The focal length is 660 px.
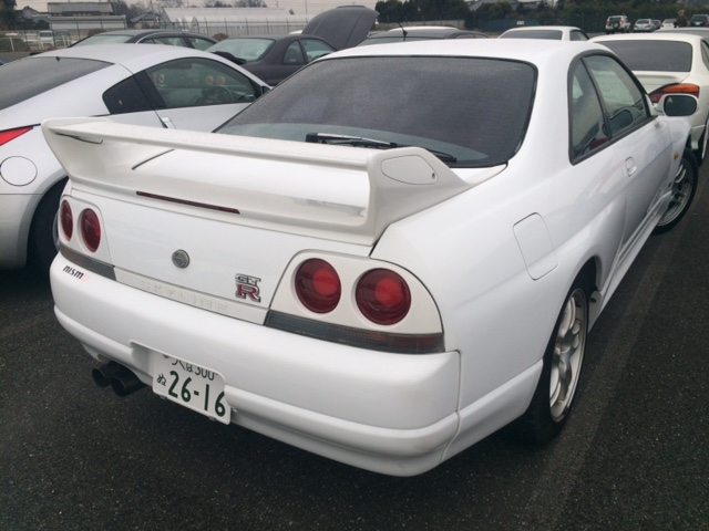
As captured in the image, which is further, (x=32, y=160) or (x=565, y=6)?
(x=565, y=6)

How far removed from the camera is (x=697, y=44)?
6941 mm

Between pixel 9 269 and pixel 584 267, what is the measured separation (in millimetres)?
3288

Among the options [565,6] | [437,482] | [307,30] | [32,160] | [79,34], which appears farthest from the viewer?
[565,6]

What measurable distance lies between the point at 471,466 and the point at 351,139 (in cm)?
126

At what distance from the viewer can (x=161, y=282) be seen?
2.09 meters

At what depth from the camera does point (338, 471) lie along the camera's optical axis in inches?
93.2

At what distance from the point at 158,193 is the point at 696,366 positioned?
250 cm

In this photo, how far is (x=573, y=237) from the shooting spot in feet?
7.69

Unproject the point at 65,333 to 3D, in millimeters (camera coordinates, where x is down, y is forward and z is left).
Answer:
(359, 3475, 1519)

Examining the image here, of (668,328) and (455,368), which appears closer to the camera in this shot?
(455,368)

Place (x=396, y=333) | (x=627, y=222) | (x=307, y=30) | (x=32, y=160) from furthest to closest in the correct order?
(x=307, y=30) → (x=32, y=160) → (x=627, y=222) → (x=396, y=333)

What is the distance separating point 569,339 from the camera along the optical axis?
256 cm

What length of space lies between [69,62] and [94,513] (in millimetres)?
3441

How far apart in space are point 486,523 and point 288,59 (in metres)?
8.62

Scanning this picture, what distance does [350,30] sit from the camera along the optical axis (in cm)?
963

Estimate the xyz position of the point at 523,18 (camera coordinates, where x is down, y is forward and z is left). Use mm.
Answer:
(-20161, 53750, -13757)

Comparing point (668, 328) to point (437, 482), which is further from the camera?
point (668, 328)

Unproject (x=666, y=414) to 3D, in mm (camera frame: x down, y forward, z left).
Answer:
(604, 2676, -1264)

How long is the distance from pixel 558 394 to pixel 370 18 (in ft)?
25.8

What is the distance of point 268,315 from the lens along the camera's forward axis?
187cm

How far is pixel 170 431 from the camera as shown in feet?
8.51

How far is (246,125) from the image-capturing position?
288 cm
